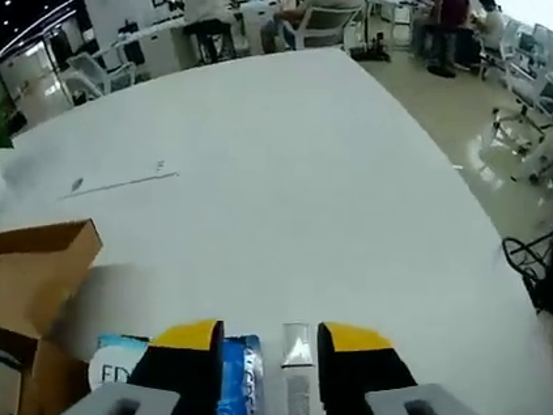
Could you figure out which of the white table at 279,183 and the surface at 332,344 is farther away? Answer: the white table at 279,183
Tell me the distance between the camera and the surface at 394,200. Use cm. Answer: about 34.9 cm
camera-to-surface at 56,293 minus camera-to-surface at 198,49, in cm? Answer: about -222.7 cm
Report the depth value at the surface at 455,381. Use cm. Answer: about 18.5 cm
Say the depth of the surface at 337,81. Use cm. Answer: about 62.8 cm
